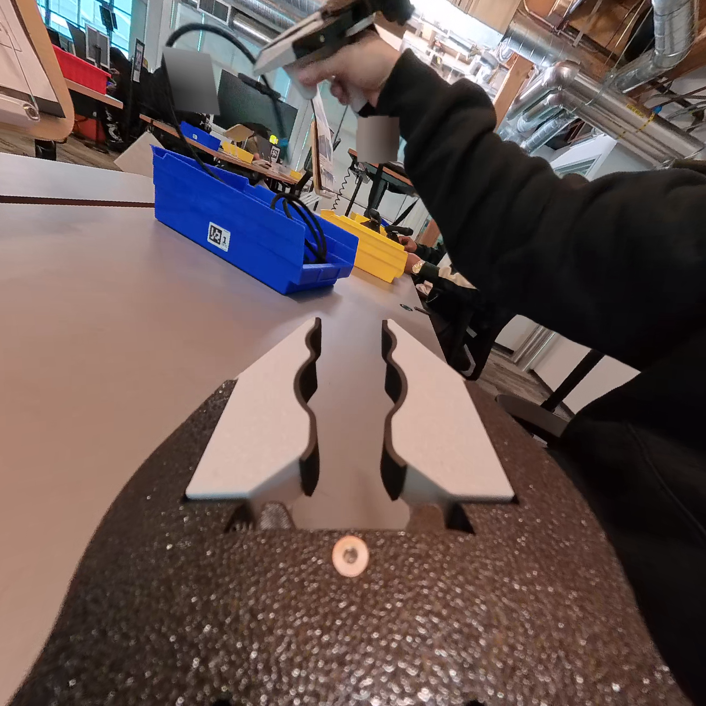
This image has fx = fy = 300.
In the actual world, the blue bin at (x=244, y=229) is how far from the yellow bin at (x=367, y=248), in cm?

Approximately 50.6 cm.

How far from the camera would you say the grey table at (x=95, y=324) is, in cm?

It's about 23.1 cm away.

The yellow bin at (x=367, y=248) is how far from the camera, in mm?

Maybe 872 mm.

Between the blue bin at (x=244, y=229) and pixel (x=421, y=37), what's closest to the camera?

Closer: the blue bin at (x=244, y=229)

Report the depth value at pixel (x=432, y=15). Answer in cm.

285.7 cm.

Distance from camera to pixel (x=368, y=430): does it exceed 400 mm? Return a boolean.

false

